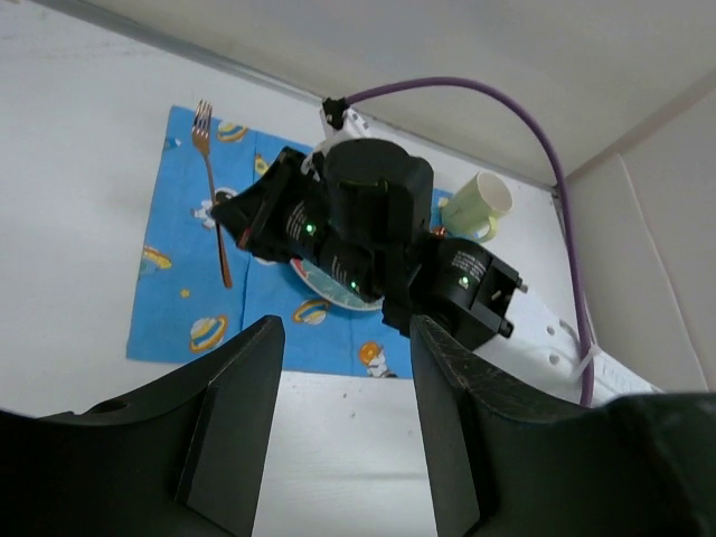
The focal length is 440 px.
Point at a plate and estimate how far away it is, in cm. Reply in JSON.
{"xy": [304, 273], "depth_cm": 58.9}
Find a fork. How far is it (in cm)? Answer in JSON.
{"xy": [203, 118], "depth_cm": 62.3}
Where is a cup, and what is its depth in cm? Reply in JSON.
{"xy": [476, 209], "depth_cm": 71.8}
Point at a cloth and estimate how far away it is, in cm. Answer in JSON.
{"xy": [185, 313], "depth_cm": 50.8}
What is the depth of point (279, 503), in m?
0.480
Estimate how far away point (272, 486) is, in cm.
48.3
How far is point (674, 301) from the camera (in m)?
0.816
